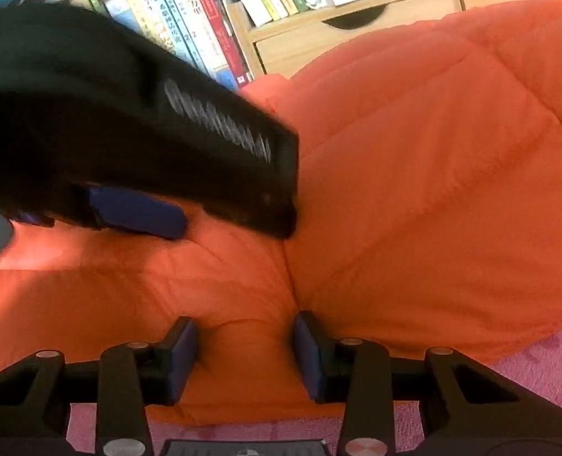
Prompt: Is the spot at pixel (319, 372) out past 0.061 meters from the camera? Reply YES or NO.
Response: YES

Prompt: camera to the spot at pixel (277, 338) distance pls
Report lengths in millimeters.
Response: about 135 millimeters

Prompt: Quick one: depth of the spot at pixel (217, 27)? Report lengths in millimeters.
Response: about 404 millimeters

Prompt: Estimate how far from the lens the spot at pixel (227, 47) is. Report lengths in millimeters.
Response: about 416 millimeters

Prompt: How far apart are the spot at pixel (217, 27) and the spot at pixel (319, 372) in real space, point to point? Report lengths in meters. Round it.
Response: about 0.40 meters

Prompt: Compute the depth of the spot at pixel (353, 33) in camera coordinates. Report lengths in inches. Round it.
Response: about 16 inches

